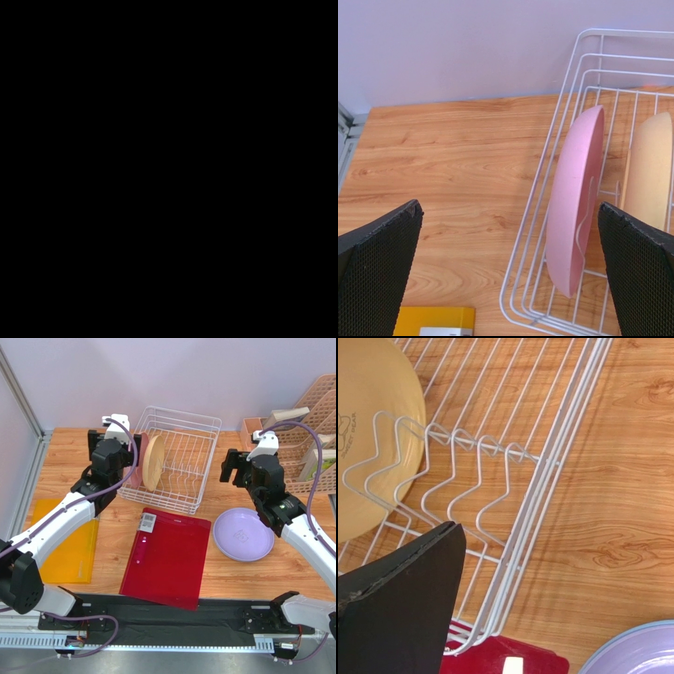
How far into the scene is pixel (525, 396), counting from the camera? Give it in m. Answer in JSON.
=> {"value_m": 0.487}
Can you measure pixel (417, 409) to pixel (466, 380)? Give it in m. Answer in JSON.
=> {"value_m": 0.088}
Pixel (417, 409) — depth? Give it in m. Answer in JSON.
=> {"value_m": 0.468}
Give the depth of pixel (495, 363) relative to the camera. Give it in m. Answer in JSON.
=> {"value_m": 0.518}
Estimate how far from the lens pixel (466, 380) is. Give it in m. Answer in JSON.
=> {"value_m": 0.523}
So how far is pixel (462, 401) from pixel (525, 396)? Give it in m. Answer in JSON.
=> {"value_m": 0.079}
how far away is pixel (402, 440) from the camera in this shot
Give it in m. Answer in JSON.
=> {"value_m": 0.466}
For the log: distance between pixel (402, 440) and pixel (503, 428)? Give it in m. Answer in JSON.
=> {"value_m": 0.110}
